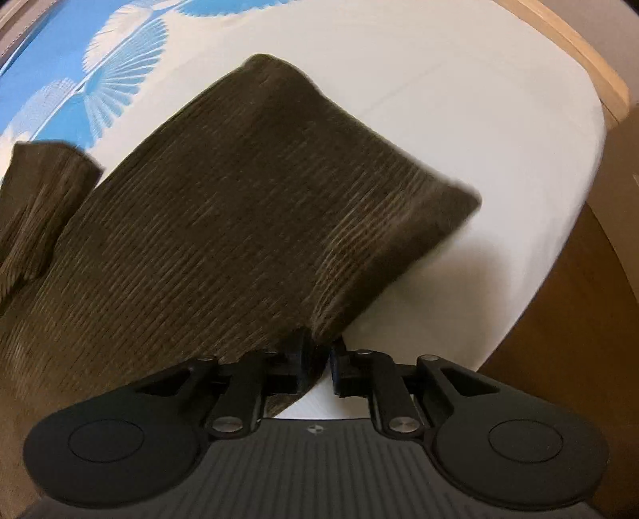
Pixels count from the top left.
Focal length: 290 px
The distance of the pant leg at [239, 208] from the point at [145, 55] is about 0.267 m.
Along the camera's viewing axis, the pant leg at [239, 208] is 0.166 m out.
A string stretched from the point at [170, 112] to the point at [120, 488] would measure 0.266 m.
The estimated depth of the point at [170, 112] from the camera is 0.211 m.
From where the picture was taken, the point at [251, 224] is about 0.165 m away.
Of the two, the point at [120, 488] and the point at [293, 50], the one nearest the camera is the point at [120, 488].
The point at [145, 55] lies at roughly 0.234 m from the camera.
